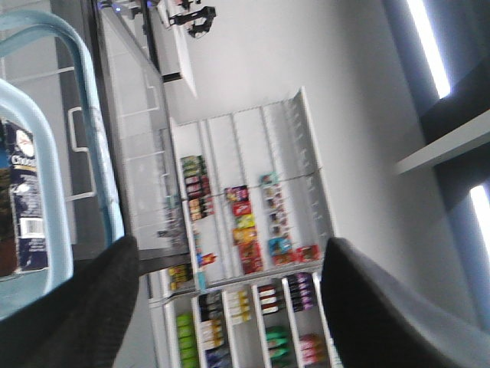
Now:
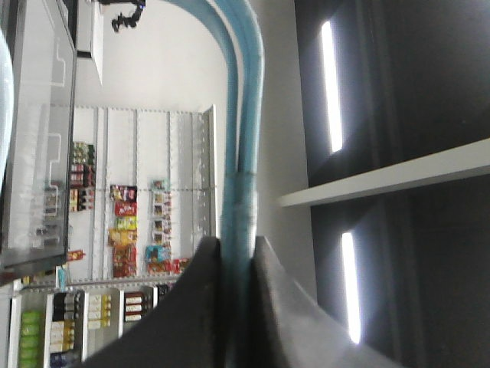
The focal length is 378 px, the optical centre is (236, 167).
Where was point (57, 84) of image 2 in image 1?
[153, 109]
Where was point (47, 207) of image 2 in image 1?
[168, 216]
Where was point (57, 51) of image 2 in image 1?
[146, 83]
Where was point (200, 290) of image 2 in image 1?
on the gripper
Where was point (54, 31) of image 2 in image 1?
[139, 67]
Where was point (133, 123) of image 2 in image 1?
[231, 128]
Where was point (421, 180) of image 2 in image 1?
out of view
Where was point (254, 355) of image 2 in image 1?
on the gripper
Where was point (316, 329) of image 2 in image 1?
on the gripper
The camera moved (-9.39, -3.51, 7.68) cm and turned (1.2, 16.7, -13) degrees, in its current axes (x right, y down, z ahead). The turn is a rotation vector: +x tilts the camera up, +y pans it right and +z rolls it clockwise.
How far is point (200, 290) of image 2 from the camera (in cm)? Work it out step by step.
Match in image 1: it moves with the camera, so can't triangulate
Depth ≈ 8.5 cm
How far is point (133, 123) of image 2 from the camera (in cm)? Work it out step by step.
Match in image 1: (231, 128)
Lens distortion: small
Without the rotation = (231, 128) rotated by (-1.2, -16.7, 13) degrees = (127, 121)
Parallax in x = 127 - 133 = -6 px, too small to triangulate
Depth ≈ 422.8 cm
